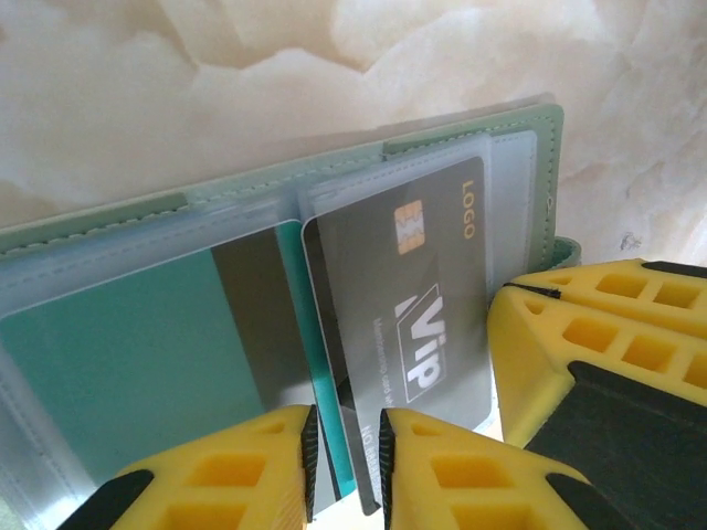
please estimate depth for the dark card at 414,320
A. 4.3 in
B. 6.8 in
A
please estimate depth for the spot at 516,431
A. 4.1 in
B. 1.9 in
A
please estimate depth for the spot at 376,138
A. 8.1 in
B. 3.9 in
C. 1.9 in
B
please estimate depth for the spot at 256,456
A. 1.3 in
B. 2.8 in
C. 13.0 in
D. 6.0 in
B
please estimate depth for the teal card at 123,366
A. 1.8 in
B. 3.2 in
B
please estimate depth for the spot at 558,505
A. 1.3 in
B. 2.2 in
B
